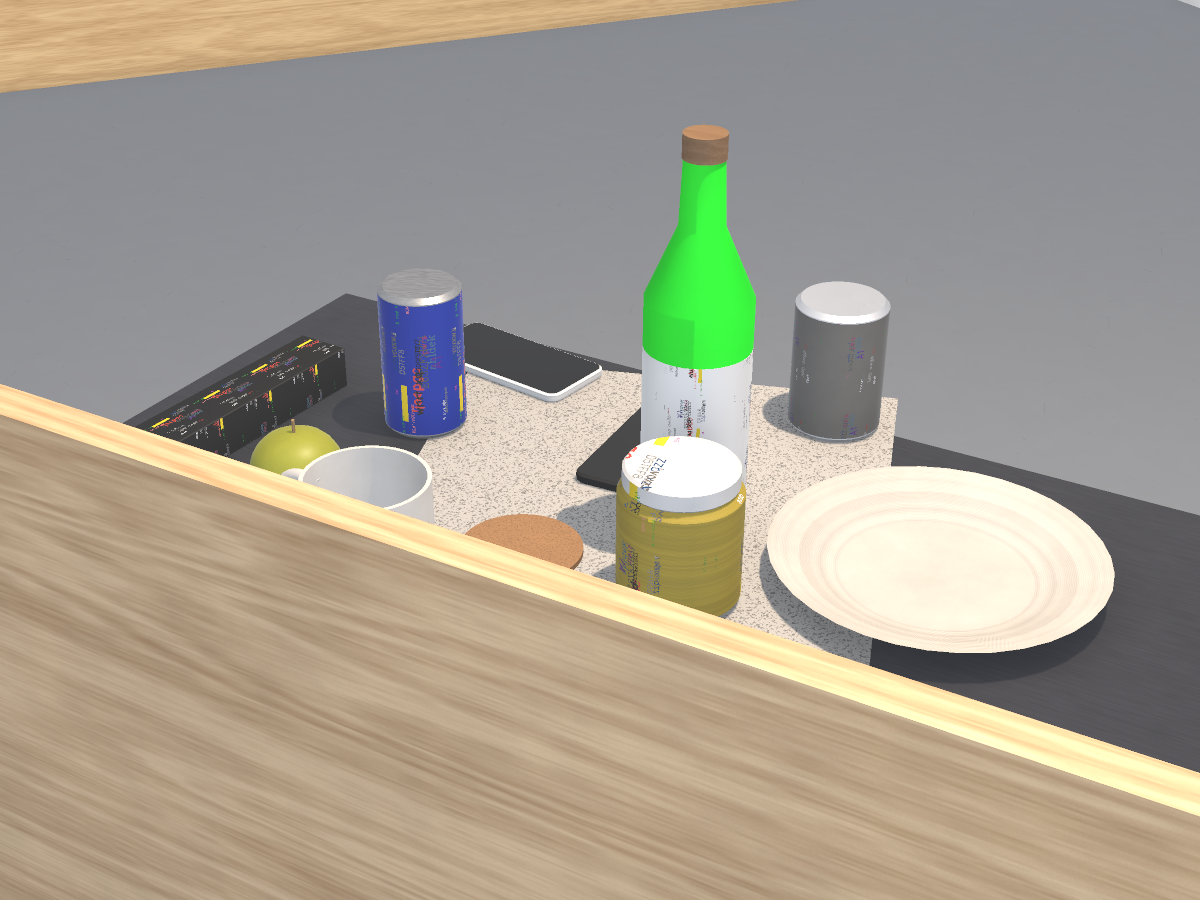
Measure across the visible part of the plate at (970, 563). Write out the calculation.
Physical size ≈ 23.5 cm
Edge pixels: (768, 532), (1112, 586)
Size in the image = √((1112 − 768)² + (586 − 532)²) = 348 px
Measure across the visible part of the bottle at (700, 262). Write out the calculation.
Physical size ≈ 21.0 cm
Edge pixels: (692, 436), (708, 125)
Size in the image = √((708 − 692)² + (436 − 125)²) = 311 px
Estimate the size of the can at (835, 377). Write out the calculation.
Physical size ≈ 12.6 cm
Edge pixels: (830, 441), (845, 282)
Size in the image = √((845 − 830)² + (441 − 282)²) = 160 px
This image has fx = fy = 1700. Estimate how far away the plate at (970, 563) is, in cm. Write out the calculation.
Depth = focal length × physical size / size in the image = 1700 × 23.5 / 348 = 114.8 cm
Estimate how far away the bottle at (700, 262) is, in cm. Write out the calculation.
Depth = focal length × physical size / size in the image = 1700 × 21.0 / 311 = 114.8 cm
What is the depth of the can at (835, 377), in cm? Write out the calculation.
Depth = focal length × physical size / size in the image = 1700 × 12.6 / 160 = 133.9 cm
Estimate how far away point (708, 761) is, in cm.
59.7
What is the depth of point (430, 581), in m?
0.629
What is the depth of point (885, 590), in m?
1.165
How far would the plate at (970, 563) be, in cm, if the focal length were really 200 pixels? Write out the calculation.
Depth = focal length × physical size / size in the image = 200 × 23.5 / 348 = 13.5 cm
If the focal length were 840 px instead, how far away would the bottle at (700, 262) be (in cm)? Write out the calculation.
Depth = focal length × physical size / size in the image = 840 × 21.0 / 311 = 56.7 cm
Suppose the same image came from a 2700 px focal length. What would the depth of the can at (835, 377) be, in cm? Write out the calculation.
Depth = focal length × physical size / size in the image = 2700 × 12.6 / 160 = 212.6 cm
